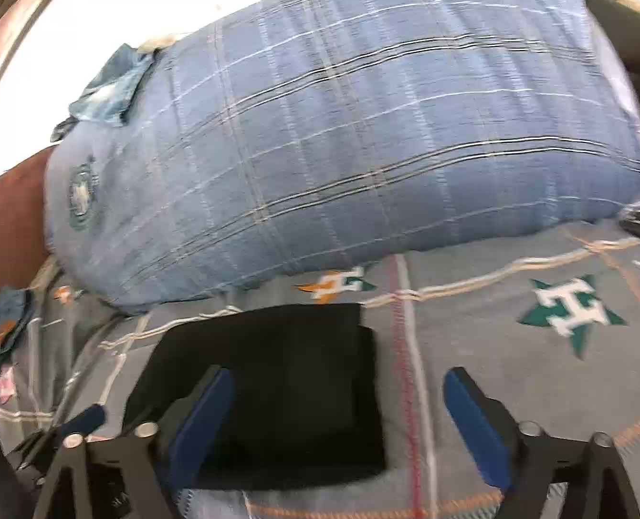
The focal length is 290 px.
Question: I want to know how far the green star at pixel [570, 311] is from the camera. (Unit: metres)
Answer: Maybe 0.178 m.

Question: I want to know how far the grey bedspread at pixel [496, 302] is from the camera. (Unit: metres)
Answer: Maybe 0.221 m.

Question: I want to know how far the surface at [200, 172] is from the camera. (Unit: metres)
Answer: Maybe 0.387 m.

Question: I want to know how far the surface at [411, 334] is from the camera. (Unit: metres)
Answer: Maybe 0.230 m.

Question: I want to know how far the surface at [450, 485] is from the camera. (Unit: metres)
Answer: Maybe 0.120 m.

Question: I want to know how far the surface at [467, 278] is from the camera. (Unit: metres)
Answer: Maybe 0.267 m.

